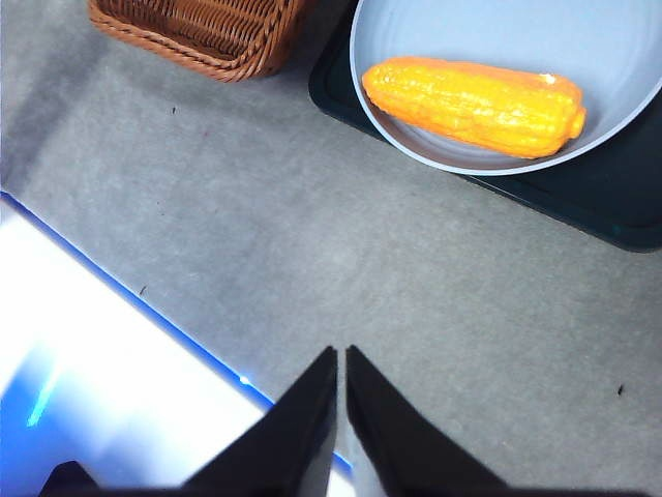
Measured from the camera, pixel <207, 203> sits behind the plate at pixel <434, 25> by 5.1 cm.
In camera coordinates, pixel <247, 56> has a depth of 31.5 cm.
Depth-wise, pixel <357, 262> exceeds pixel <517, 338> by 4.6 cm.
